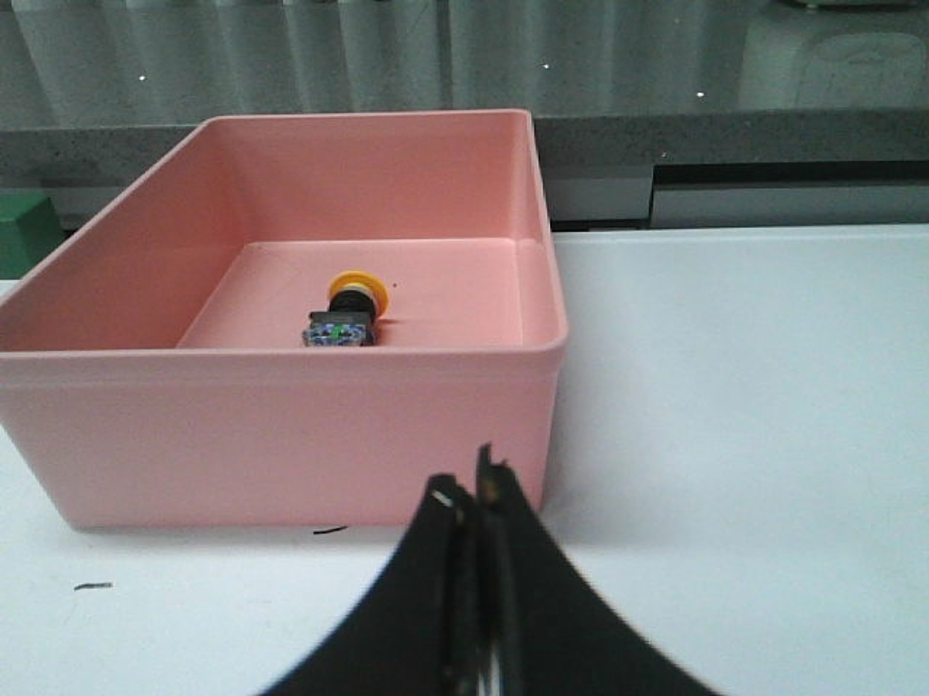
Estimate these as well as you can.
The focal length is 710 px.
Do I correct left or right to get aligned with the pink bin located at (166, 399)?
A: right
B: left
B: left
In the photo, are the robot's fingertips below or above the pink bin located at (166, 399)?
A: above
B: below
B: below
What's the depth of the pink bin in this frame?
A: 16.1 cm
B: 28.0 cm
B: 28.0 cm
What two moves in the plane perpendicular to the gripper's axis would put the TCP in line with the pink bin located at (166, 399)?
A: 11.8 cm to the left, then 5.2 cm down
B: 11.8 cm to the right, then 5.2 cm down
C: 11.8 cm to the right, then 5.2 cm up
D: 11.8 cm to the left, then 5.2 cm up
A: 11.8 cm to the left, then 5.2 cm down
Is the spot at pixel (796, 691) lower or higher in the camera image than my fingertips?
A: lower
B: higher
A: lower
